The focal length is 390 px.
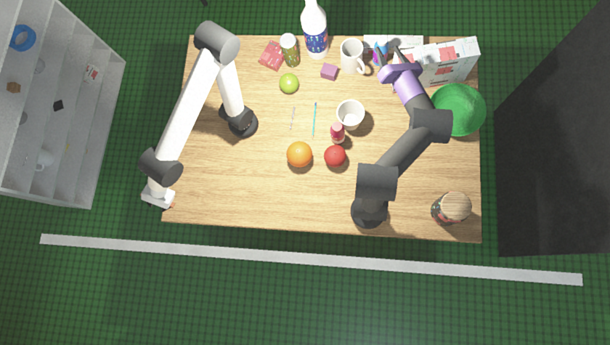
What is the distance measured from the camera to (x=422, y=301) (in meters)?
1.75

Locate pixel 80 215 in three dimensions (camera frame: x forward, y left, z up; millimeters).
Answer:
(2022, 1161, -222)

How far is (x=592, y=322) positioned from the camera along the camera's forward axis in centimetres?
166.3

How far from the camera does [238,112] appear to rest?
3.830ft

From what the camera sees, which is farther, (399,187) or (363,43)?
(363,43)

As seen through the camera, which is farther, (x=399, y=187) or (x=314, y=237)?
(x=314, y=237)

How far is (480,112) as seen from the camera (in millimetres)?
1215

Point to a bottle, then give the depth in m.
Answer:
(383, 47), 1.215 m

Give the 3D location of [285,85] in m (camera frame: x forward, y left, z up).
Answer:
(1.273, 0.062, 0.283)

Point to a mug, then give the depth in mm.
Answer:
(351, 51), 1300 mm

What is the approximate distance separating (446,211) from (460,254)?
0.84m

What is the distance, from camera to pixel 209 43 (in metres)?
0.89

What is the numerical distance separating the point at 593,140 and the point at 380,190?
0.71m

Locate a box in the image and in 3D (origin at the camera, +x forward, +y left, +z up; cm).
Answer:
[272, 56], at (133.0, 10.9, 39.4)

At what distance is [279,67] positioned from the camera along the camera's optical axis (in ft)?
4.41

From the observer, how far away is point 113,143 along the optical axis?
2095 millimetres

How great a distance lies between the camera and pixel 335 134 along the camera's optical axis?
46.38 inches

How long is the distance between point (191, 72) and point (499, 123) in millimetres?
1480

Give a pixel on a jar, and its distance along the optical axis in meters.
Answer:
[451, 208], 1.053 meters

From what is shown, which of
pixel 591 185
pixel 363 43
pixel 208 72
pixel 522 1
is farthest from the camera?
pixel 522 1

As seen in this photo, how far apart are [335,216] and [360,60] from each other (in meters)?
0.49
